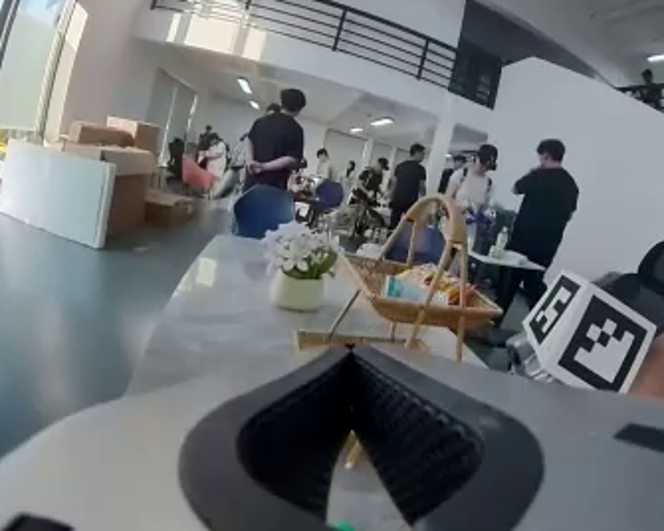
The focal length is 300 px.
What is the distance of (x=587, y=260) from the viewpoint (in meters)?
2.896

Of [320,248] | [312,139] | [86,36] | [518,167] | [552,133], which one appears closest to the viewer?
[320,248]

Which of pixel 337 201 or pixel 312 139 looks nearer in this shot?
pixel 337 201

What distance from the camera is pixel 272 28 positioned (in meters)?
3.630

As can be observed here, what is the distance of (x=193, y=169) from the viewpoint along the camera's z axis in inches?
218.95

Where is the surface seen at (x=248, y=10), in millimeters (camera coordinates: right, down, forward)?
(-1322, -3771, 3420)

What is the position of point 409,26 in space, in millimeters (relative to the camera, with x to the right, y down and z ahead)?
(1292, -3923, 3880)

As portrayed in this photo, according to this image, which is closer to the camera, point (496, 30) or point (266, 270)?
point (266, 270)

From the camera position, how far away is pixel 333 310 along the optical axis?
2.489 ft

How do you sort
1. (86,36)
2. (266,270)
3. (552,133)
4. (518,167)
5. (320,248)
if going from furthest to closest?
(518,167) > (552,133) > (86,36) > (266,270) > (320,248)

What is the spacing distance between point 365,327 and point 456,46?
5599 mm

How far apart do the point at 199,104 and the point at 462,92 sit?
651.0 cm

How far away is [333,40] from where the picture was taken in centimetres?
384.8

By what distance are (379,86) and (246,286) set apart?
4.415 metres

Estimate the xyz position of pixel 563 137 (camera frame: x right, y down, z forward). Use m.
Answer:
(3.107, -1.577, 3.107)

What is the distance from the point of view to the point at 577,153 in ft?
9.618

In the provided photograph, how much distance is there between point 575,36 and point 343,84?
18.000ft

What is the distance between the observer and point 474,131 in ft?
15.407

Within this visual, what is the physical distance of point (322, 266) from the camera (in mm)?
713

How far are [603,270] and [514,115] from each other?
282.3cm

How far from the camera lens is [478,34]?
431.0cm

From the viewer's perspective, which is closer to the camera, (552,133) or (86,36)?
(86,36)

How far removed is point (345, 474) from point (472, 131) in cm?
570.6
